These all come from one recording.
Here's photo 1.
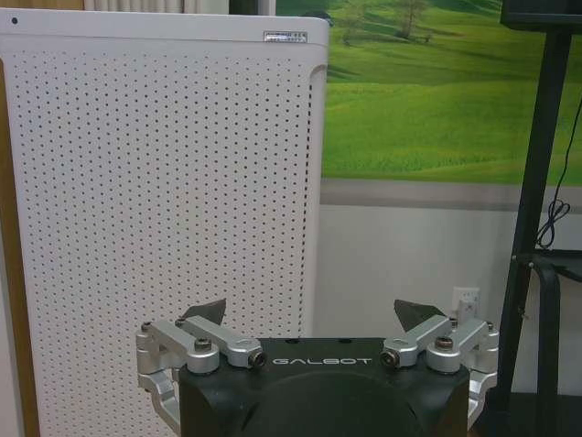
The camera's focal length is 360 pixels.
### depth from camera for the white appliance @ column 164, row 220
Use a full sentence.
Looking through the camera, the white appliance @ column 164, row 220 is about 0.643 metres away.

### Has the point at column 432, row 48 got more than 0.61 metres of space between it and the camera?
yes

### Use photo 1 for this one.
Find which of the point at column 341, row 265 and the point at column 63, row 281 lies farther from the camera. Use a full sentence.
Of the point at column 341, row 265 and the point at column 63, row 281, the more distant from the viewpoint is the point at column 341, row 265.

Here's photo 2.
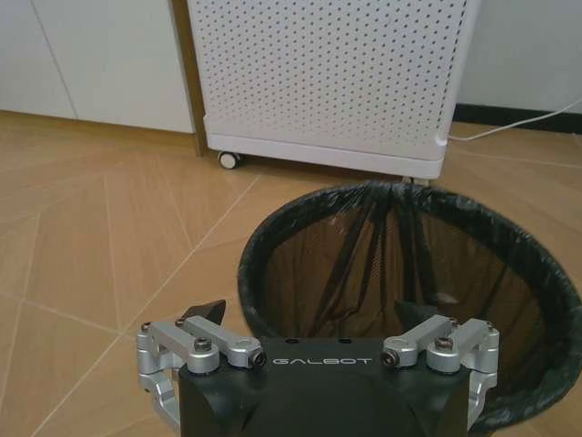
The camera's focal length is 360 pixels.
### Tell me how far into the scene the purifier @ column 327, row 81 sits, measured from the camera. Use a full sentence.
In this image, the depth of the purifier @ column 327, row 81 is roughly 0.730 metres.

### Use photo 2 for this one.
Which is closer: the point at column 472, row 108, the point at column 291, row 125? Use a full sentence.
Comparing the point at column 472, row 108 and the point at column 291, row 125, the smaller distance from the camera belongs to the point at column 291, row 125.

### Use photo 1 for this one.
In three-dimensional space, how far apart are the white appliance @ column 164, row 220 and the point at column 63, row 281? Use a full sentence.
The white appliance @ column 164, row 220 and the point at column 63, row 281 are 0.234 metres apart.

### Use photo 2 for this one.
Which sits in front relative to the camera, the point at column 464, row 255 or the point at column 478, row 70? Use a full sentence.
Between the point at column 464, row 255 and the point at column 478, row 70, the one closer to the camera is the point at column 464, row 255.

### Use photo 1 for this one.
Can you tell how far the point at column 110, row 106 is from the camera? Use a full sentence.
In camera coordinates, the point at column 110, row 106 has a depth of 0.613 metres.

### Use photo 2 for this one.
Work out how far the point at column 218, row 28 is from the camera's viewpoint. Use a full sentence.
The point at column 218, row 28 sits 0.747 metres from the camera.

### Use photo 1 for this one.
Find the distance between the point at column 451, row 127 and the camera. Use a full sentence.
Along the camera's viewing axis, the point at column 451, row 127 is 1.097 metres out.

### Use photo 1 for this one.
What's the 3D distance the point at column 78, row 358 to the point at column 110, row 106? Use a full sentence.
The 3D distance between the point at column 78, row 358 and the point at column 110, row 106 comes to 0.485 metres.

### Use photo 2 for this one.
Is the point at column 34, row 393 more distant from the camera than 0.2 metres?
yes

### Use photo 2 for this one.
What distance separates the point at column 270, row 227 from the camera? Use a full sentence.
The camera is separated from the point at column 270, row 227 by 0.321 metres.

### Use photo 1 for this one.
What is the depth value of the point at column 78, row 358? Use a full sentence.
Relative to the camera, the point at column 78, row 358 sits at a depth of 0.699 metres.

